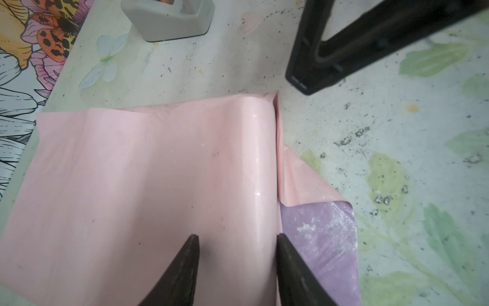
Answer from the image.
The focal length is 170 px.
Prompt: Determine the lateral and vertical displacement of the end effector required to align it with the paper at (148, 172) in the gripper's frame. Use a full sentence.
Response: To center the paper at (148, 172) on the tool axis, the gripper moves 6.0 cm left and 2.1 cm up.

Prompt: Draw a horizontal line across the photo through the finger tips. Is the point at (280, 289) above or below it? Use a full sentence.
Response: In the photo, the point at (280, 289) is below the finger tips.

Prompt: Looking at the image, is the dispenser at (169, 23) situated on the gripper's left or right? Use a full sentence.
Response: Relative to my fingers, the dispenser at (169, 23) is on my left.

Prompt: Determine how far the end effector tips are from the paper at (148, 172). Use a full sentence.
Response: The paper at (148, 172) sits 7.3 cm from the gripper's fingertips.

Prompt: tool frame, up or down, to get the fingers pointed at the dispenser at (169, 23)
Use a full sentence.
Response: In the gripper's own frame, pointing straight at the dispenser at (169, 23) requires the gripper to move up.

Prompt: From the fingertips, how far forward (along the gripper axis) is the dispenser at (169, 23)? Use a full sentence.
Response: The remaining forward travel before the fingers are even with the dispenser at (169, 23) is 22.2 cm.

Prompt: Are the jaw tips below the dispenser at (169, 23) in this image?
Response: Yes.

